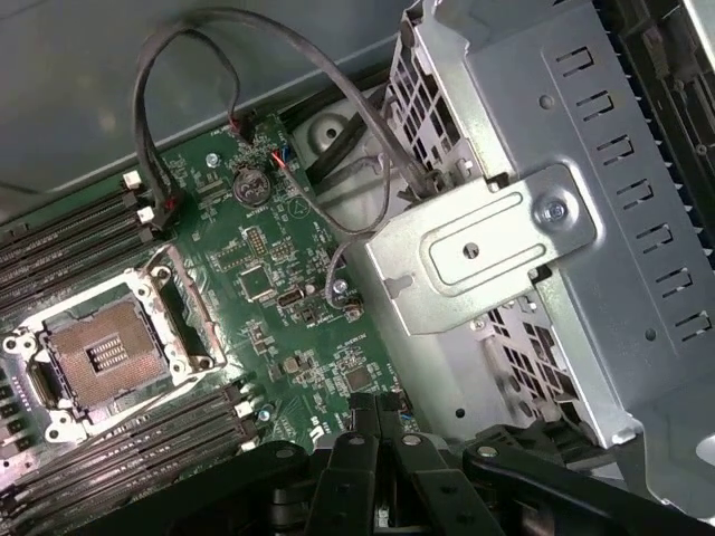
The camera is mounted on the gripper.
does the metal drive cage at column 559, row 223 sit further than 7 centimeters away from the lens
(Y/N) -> Y
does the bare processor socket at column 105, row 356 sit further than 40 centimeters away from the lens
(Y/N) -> N
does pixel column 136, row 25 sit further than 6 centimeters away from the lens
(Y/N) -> Y
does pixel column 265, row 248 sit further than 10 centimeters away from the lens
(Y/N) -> Y
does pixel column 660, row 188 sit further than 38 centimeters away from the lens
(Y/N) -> N
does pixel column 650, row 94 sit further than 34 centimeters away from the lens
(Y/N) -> N
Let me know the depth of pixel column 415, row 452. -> 10.2 centimeters
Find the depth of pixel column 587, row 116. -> 17.3 centimeters
